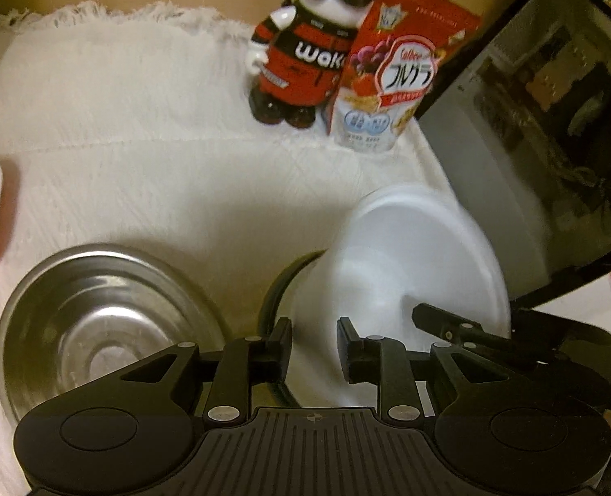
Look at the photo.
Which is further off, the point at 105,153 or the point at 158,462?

the point at 105,153

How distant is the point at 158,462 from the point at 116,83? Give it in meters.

0.368 metres

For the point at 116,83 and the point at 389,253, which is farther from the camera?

the point at 116,83

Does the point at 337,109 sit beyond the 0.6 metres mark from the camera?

no

